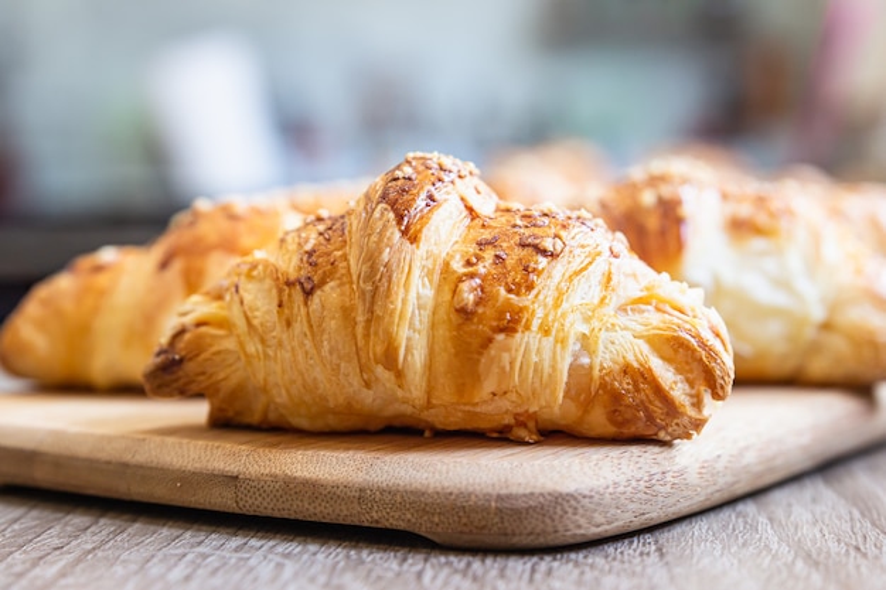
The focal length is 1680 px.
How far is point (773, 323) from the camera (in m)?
0.459
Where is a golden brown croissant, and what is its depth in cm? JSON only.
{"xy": [450, 324], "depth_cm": 38.9}
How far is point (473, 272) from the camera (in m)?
0.390
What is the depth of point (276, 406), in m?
0.412
